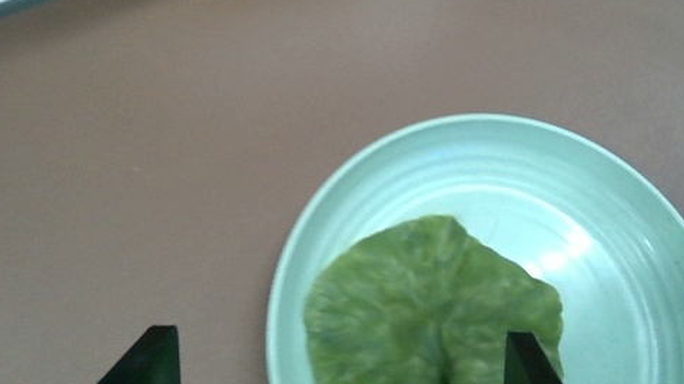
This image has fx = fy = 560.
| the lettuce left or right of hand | right |
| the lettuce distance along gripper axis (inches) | 2.8 |
